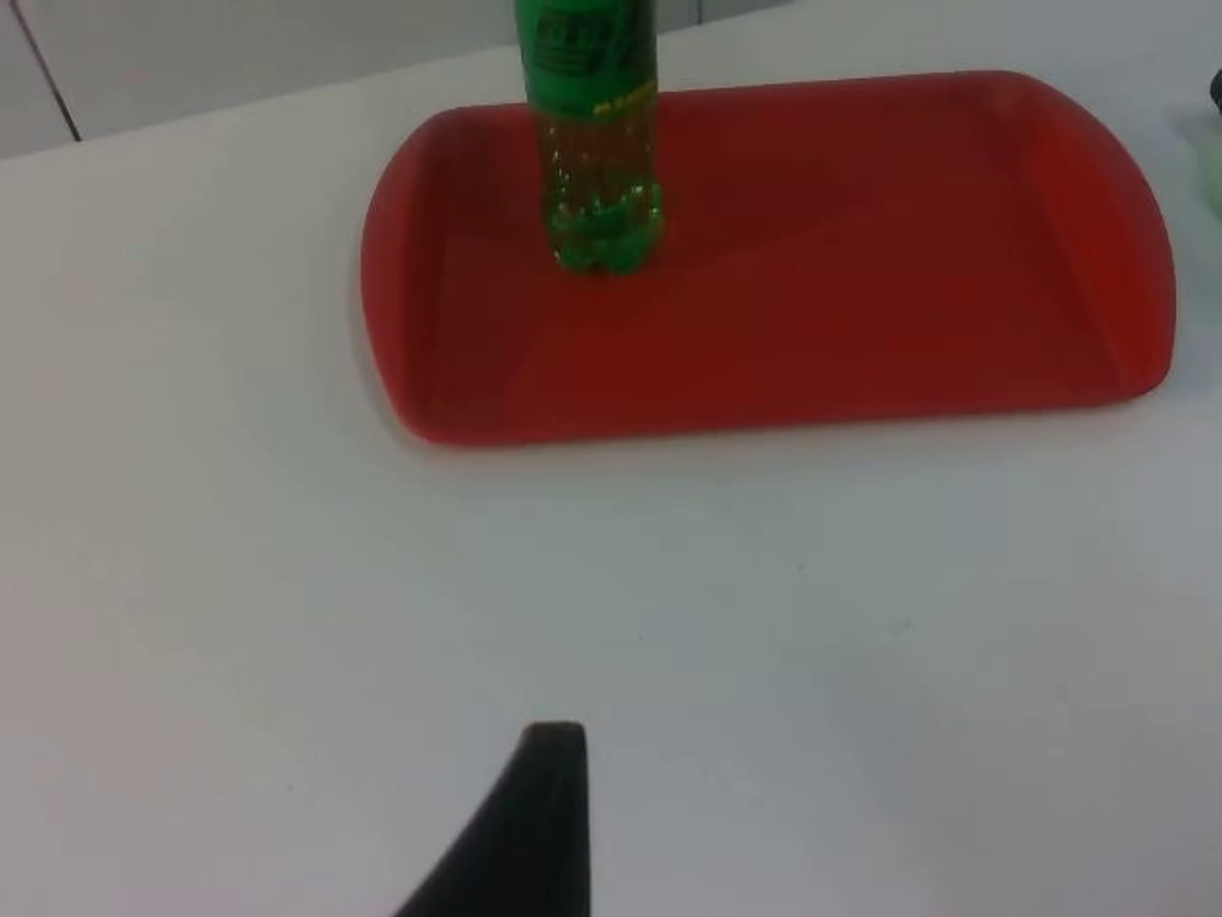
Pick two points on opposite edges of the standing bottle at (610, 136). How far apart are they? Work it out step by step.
True size: about 5.5 cm
Edges: (537, 138), (655, 135)
Apparent size = sqrt((655 - 537)^2 + (138 - 135)^2) = 118 px
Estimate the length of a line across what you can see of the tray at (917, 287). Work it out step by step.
True size: about 37.9 cm
Edges: (361, 283), (1165, 230)
Apparent size = sqrt((1165 - 361)^2 + (283 - 230)^2) = 806 px
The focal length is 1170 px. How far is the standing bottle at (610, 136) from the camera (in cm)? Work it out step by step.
Depth = focal length * true size / apparent size = 1170 * 5.5 / 118 = 54.5 cm
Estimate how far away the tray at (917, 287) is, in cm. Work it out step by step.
Depth = focal length * true size / apparent size = 1170 * 37.9 / 806 = 55.0 cm
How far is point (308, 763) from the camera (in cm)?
42.9
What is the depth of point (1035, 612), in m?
0.457
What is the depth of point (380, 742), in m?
0.433
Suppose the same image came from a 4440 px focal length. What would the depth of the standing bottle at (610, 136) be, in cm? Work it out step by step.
Depth = focal length * true size / apparent size = 4440 * 5.5 / 118 = 206.9 cm
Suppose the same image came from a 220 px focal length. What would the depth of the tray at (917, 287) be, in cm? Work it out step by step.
Depth = focal length * true size / apparent size = 220 * 37.9 / 806 = 10.3 cm
